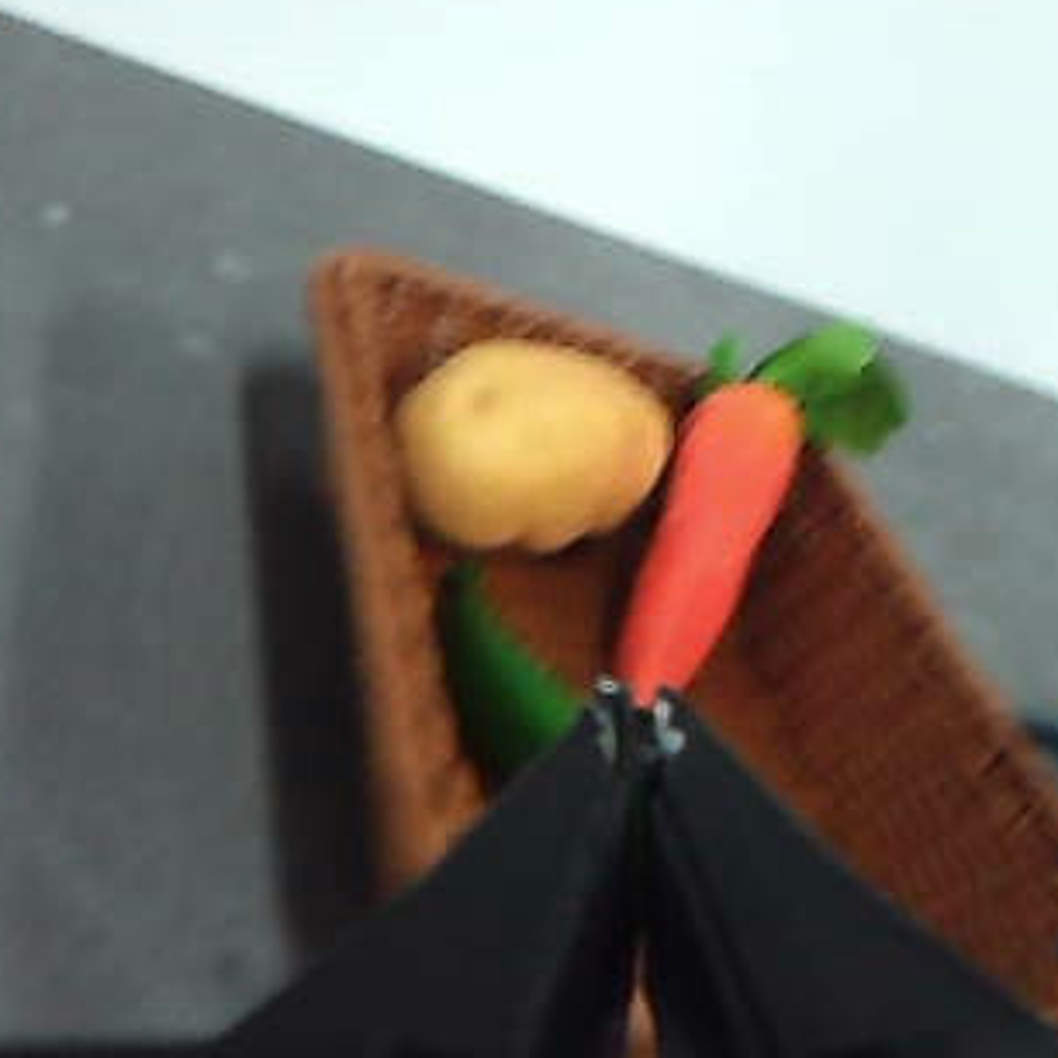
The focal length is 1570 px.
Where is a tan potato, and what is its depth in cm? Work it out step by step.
Location: (530, 440)
Opposite edges: (526, 547), (537, 343)
Size in the image = sqrt((537 - 526)^2 + (547 - 343)^2) = 204 px
True size: about 6.3 cm
Distance from the camera = focal length * true size / size in the image = 1570 * 6.3 / 204 = 48.5 cm
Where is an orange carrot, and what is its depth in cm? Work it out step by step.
Location: (738, 447)
Opposite edges: (658, 529), (751, 557)
Size in the image = sqrt((751 - 658)^2 + (557 - 529)^2) = 97 px
True size: about 3.0 cm
Distance from the camera = focal length * true size / size in the image = 1570 * 3.0 / 97 = 48.6 cm
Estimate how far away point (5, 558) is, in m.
0.395
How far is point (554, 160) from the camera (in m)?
0.831
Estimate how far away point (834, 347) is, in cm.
53.7
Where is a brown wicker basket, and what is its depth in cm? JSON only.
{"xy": [838, 682], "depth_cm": 47.5}
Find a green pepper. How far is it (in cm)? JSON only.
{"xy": [516, 700], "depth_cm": 39.2}
